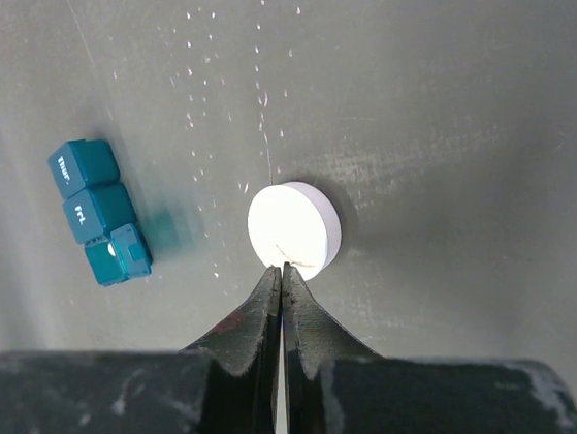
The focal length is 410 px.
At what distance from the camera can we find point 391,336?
0.158 m

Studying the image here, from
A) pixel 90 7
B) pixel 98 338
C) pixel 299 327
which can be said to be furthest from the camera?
pixel 98 338

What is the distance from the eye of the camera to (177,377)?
32 millimetres

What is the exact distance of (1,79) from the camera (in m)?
0.323

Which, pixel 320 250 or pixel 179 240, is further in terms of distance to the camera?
pixel 179 240

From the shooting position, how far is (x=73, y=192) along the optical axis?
0.799 ft

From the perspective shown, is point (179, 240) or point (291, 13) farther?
point (179, 240)

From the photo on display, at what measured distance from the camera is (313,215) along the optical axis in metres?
0.152

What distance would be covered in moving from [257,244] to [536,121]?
0.109 metres

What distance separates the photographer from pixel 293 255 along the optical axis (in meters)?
0.162

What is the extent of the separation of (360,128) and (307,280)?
6.3 cm

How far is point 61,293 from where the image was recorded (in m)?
0.365

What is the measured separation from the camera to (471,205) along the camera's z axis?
0.127 meters

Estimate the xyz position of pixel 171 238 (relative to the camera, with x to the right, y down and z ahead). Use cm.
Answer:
(-6.7, 1.2, 23.3)

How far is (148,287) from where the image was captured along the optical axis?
26.5 centimetres

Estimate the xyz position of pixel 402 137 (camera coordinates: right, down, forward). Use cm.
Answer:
(3.8, -2.6, 13.5)

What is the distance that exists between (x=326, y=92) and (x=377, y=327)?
0.305ft

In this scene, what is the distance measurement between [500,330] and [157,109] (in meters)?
0.185

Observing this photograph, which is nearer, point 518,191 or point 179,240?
point 518,191

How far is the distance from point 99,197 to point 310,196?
0.470 ft

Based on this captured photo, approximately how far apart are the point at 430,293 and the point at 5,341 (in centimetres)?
59.6

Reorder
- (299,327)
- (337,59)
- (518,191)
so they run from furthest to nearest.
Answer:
(337,59) > (518,191) > (299,327)

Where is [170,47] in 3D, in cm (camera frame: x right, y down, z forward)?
(-5.6, -8.1, 19.3)
